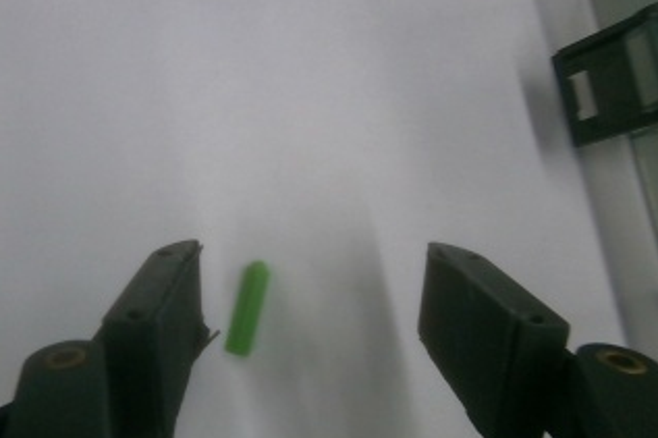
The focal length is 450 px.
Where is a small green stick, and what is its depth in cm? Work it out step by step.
Location: (248, 308)
Edges: (236, 353), (259, 260)
Size in pixels = √((259 - 236)² + (353 - 260)²) = 96 px
Real size ≈ 2.6 cm
Depth = focal length × real size / size in pixels = 450 × 2.6 / 96 = 12.2 cm
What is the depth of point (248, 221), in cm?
12.7
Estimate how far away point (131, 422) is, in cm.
6.6
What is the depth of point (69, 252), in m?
0.126
